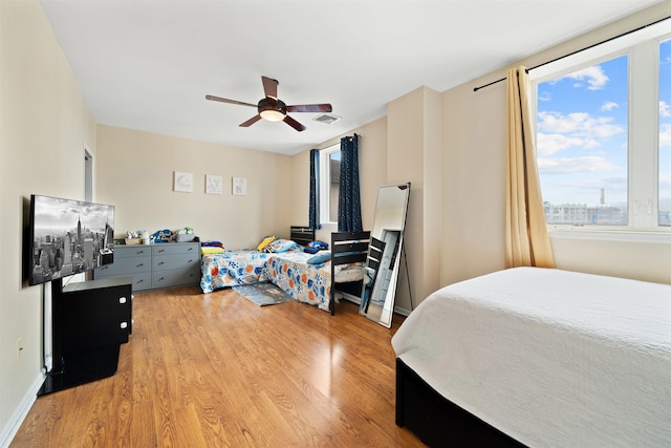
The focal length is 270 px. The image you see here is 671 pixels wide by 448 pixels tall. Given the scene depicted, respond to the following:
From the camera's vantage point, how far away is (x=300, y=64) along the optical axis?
2537mm

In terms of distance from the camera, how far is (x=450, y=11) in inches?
74.6

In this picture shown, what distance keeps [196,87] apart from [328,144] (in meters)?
2.43

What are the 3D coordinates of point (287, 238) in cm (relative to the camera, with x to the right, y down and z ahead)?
(-104, 32, 594)

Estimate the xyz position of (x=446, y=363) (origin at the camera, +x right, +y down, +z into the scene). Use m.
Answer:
(0.51, 0.65, 1.27)

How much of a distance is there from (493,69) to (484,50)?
37 cm

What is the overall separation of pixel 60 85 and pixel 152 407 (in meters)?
2.65

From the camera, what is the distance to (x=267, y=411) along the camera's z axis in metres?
1.59

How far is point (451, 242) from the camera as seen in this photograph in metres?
3.00

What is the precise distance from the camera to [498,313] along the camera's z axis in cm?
118

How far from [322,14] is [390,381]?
8.50 feet

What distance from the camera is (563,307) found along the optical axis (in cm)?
116

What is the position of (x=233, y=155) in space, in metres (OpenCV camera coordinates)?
(-1.98, -1.32, 5.30)

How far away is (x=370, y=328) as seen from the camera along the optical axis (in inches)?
109

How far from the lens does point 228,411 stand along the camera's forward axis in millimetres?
1594

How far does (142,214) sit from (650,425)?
552cm

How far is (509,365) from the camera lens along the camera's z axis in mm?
1071

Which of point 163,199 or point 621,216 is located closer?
point 621,216

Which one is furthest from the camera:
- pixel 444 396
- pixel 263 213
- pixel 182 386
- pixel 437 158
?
pixel 263 213

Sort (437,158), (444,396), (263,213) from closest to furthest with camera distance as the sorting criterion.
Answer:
1. (444,396)
2. (437,158)
3. (263,213)

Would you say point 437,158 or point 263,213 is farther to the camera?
point 263,213

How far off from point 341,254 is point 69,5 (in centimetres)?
298

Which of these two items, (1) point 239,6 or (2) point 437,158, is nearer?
(1) point 239,6
